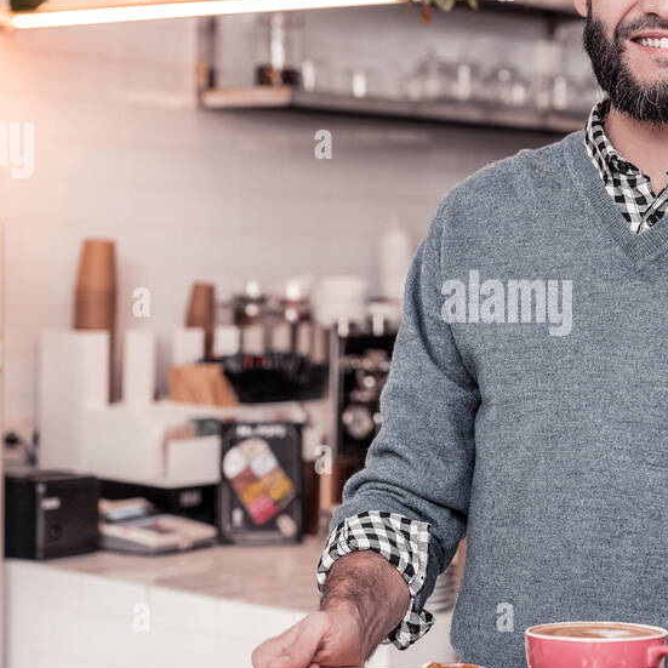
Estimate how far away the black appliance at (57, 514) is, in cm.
320.3
